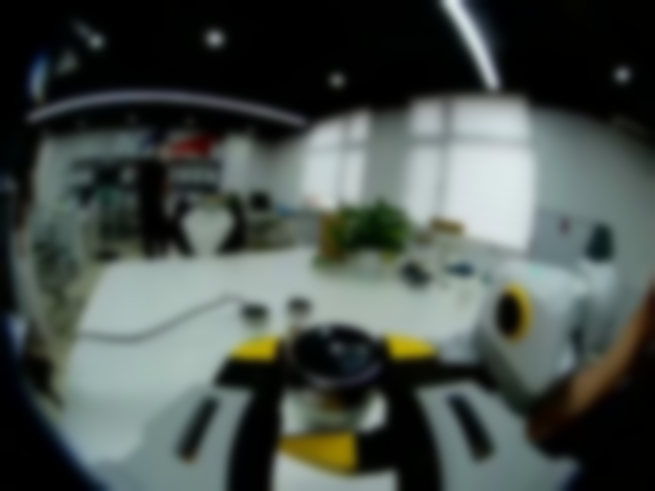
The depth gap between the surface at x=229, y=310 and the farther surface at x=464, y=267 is 61 cm.
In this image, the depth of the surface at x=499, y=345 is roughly 8 cm.
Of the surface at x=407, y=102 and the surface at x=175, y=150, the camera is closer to the surface at x=407, y=102.
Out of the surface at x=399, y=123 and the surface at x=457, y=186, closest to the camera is the surface at x=457, y=186.
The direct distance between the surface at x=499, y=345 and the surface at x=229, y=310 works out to 62 cm.
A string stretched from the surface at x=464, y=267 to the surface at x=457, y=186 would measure 141 cm.
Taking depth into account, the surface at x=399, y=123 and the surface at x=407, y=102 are 35 cm apart.
